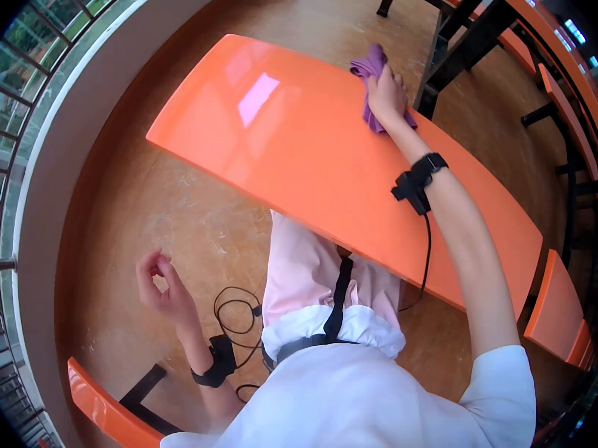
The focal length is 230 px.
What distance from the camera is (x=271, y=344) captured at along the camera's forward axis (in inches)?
15.74

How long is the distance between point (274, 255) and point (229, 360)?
0.901 ft

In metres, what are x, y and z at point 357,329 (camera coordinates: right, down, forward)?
(0.107, 0.194, 0.380)

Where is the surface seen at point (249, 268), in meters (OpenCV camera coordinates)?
(-0.170, 0.154, 0.778)

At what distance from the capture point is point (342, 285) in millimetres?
487

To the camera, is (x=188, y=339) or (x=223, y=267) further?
(x=223, y=267)

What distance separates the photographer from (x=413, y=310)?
2.558 feet

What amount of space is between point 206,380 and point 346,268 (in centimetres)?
41.1

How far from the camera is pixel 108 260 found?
0.775 m

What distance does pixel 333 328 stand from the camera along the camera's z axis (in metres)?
0.382

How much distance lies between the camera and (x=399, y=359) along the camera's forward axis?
2.695ft

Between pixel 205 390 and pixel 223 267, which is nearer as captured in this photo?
pixel 205 390

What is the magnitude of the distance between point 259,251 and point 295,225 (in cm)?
29.8

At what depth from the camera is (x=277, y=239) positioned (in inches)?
21.60

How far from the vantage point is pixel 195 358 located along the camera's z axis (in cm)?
26.0

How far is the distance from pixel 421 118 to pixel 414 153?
0.533 feet

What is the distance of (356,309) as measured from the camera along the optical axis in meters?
0.408

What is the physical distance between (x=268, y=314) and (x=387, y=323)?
0.263 m

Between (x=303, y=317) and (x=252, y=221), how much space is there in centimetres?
44.2

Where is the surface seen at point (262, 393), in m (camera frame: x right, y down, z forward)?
(-0.042, 0.193, 0.207)
